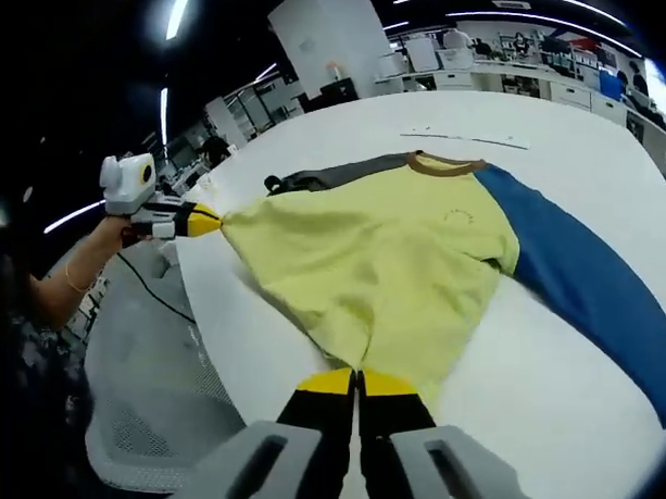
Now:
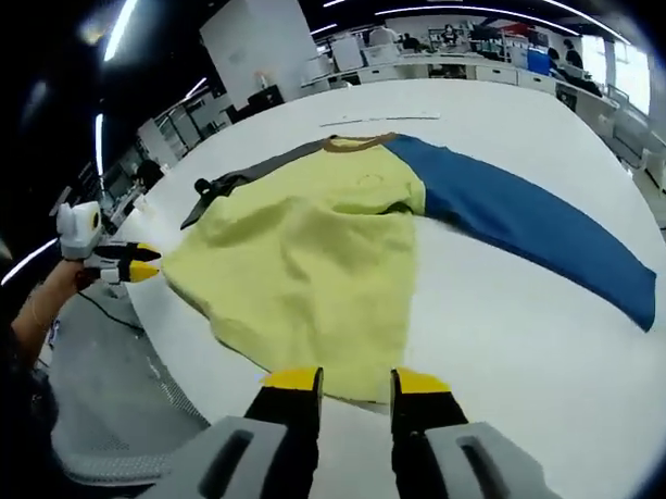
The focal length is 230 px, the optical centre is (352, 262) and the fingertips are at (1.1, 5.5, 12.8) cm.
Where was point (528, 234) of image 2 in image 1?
[601, 317]
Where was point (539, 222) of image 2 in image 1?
[611, 303]
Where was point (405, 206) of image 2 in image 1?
[497, 263]
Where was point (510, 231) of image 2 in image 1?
[586, 311]
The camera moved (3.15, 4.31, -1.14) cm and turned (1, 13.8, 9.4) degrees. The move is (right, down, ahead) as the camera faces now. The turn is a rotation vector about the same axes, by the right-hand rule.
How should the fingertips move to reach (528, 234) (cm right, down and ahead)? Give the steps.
In image 1: (601, 317)
Lens distortion: too large to triangulate
Estimated depth ~ 16.8 cm
Right of the camera ~ 16.6 cm
Down from the camera ~ -2.6 cm
From the fingertips = (right, down, depth) - fingertips = (16.6, -2.6, 16.8) - (1.1, 5.5, 12.8) = (15.5, -8.1, 4.0) cm
Between the fingers? no
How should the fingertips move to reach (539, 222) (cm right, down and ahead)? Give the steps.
In image 1: (611, 303)
Lens distortion: too large to triangulate
Estimated depth ~ 17.0 cm
Right of the camera ~ 18.6 cm
Down from the camera ~ -4.0 cm
From the fingertips = (right, down, depth) - fingertips = (18.6, -4.0, 17.0) - (1.1, 5.5, 12.8) = (17.5, -9.5, 4.2) cm
Between the fingers? no
